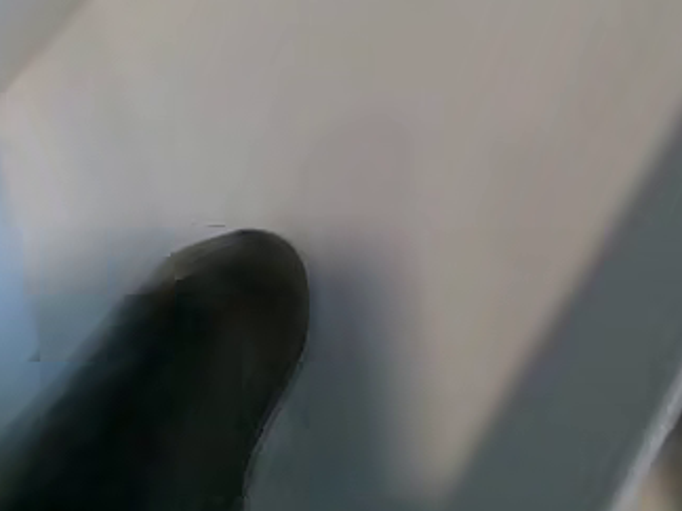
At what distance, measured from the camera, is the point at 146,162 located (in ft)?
0.49

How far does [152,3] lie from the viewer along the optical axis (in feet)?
0.56

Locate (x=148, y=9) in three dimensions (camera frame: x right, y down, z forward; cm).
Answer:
(-3.8, -4.9, 17.2)

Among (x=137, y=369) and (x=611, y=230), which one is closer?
(x=137, y=369)

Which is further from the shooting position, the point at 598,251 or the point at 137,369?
the point at 598,251

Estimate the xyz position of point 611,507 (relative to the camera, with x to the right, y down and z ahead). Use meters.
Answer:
(0.028, 0.027, 0.090)

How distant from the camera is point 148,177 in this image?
14.7 cm

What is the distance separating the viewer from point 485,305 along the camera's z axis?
110 mm

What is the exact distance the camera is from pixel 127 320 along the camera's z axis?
7.9 centimetres

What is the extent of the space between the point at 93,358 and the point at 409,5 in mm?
89

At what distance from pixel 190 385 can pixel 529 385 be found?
4.4 centimetres

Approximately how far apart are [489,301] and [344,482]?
0.093 feet

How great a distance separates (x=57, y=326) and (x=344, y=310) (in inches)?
1.75

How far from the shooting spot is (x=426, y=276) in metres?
0.12

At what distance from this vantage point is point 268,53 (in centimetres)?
15.1

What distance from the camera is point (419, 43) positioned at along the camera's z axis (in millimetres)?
135

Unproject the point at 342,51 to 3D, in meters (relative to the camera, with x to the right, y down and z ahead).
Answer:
(0.000, -0.034, 0.143)

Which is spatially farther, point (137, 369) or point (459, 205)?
point (459, 205)

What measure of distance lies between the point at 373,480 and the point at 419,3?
7.8 centimetres

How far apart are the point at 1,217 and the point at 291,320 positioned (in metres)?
0.08

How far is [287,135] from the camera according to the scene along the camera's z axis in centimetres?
13.9
